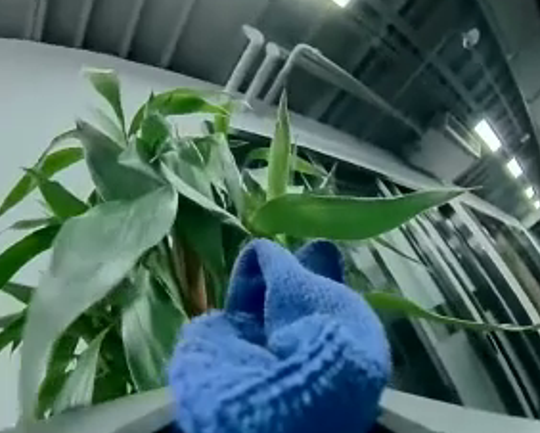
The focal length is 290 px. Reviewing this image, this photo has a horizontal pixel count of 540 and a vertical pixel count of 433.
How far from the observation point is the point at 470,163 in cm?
357.9

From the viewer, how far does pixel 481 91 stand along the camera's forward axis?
9.419 ft

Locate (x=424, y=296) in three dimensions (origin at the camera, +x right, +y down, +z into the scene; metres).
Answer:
(0.961, 0.483, 1.630)

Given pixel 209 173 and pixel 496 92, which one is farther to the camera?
pixel 496 92

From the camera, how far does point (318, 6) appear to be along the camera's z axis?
183.8 cm

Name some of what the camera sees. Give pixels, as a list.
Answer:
- bunched blue cloth (276,382)

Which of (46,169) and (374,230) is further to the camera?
(46,169)

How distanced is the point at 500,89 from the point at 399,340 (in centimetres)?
356.8

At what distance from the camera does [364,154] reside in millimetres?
2670

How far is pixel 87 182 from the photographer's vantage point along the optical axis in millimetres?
881

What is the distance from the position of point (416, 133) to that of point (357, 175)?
54.18 inches

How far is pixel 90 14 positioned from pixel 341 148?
2.07 meters

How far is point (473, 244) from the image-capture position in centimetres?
283.9

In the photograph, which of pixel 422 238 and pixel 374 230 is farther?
pixel 422 238

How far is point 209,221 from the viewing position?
0.707 ft

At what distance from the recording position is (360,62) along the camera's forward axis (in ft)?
7.47

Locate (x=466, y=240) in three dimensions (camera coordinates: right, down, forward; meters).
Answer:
(2.112, 0.229, 2.764)

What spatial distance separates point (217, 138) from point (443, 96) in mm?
3389
